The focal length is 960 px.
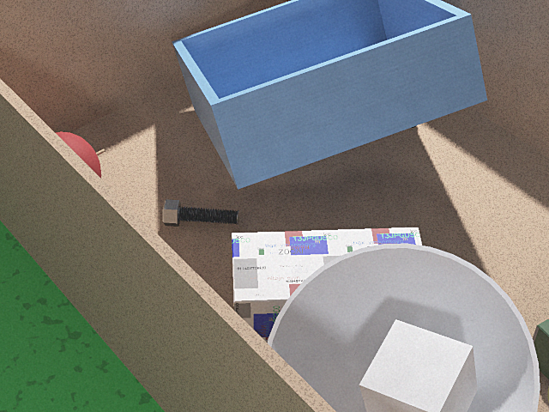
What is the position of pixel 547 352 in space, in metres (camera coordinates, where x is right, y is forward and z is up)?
(0.181, 0.645, -0.097)

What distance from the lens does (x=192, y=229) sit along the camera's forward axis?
29.60 inches

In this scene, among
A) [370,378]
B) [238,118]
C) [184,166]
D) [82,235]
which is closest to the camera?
[370,378]

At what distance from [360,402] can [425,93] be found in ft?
0.736

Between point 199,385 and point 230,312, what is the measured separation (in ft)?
0.304

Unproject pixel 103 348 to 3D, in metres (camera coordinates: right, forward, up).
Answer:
(-0.121, 0.674, -0.100)

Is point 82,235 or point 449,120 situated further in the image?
point 449,120

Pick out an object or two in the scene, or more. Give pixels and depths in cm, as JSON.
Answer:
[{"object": "bolt", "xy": [197, 215], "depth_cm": 74.7}, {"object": "bin", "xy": [329, 89], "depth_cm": 66.5}]

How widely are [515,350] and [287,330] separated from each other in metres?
0.136

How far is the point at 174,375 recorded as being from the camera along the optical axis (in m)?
0.585

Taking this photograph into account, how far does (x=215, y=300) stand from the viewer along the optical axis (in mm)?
487

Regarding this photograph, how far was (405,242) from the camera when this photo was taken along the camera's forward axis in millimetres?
647

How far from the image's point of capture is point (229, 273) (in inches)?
28.37

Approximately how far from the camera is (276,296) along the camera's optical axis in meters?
0.612

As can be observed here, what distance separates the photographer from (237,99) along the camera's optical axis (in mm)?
652

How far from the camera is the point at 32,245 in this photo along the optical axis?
2.349ft

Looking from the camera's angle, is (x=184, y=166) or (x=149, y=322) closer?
(x=149, y=322)

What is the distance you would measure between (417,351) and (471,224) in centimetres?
23.2
